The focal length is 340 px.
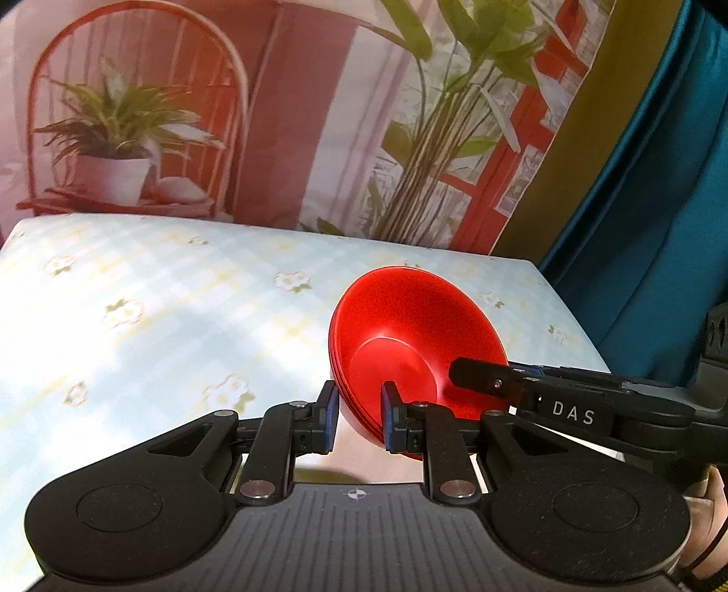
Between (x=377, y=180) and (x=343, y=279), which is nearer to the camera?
(x=343, y=279)

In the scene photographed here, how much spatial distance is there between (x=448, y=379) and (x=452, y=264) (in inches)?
14.62

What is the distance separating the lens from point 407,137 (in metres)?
0.480

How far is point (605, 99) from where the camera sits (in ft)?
1.543

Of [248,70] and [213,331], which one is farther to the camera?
[248,70]

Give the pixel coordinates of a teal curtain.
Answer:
(660, 205)

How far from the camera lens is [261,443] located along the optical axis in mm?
78

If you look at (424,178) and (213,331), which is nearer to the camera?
(213,331)

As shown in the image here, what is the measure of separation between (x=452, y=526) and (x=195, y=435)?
2.76 inches

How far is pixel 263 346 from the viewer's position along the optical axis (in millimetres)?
328

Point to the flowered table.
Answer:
[159, 319]

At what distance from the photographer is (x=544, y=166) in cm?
57.1

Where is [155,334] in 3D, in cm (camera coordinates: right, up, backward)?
(-19.8, -2.7, -29.3)

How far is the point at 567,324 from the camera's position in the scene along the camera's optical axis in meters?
0.541

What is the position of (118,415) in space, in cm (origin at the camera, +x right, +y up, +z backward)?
(-20.1, -9.1, -22.5)

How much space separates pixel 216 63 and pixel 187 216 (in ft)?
0.848

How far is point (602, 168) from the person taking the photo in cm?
60.3

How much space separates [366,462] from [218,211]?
454mm

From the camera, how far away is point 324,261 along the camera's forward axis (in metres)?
0.457
